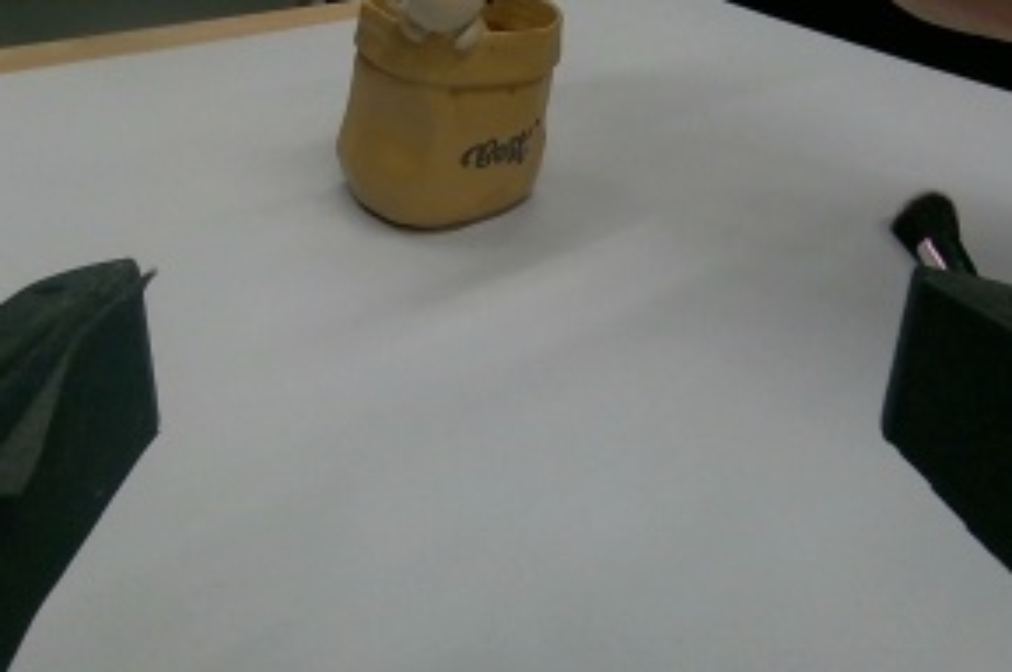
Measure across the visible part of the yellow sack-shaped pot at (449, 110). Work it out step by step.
Real size ~ 7.3 cm
Opposite edges: (356, 67), (546, 99)
Apparent size = sqrt((546 - 356)**2 + (99 - 67)**2) = 193 px
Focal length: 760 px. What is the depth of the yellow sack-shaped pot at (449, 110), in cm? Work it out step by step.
Depth = focal length * real size / apparent size = 760 * 7.3 / 193 = 28.7 cm
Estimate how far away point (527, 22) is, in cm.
30.7
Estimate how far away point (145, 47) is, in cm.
48.3
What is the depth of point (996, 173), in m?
0.389
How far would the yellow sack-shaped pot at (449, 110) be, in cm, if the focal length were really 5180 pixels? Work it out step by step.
Depth = focal length * real size / apparent size = 5180 * 7.3 / 193 = 195.9 cm
